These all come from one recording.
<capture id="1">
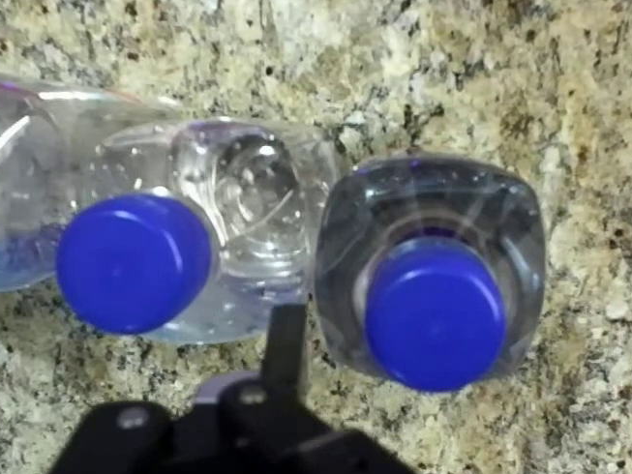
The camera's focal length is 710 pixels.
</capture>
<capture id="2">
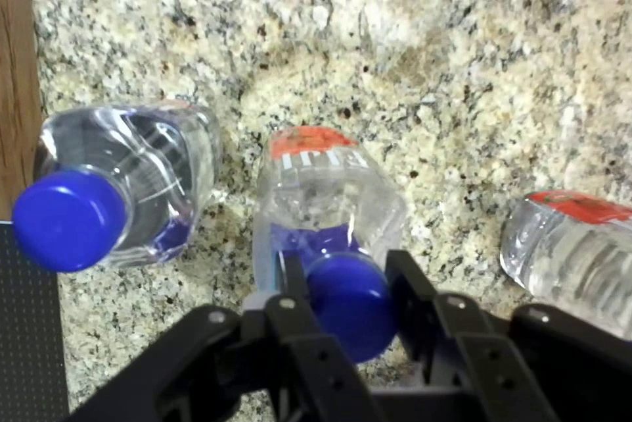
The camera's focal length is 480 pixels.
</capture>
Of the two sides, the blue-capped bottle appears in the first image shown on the left.
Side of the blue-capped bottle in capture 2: left.
